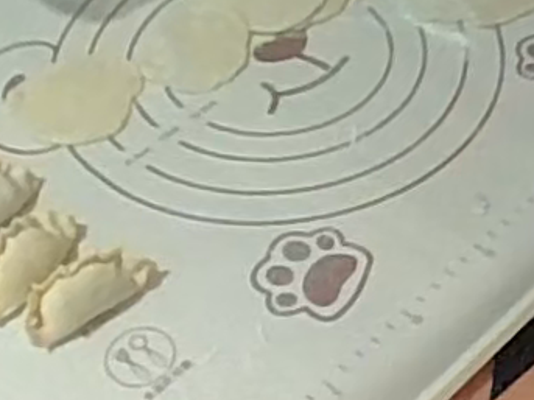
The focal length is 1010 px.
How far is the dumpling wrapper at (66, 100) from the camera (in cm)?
51.6
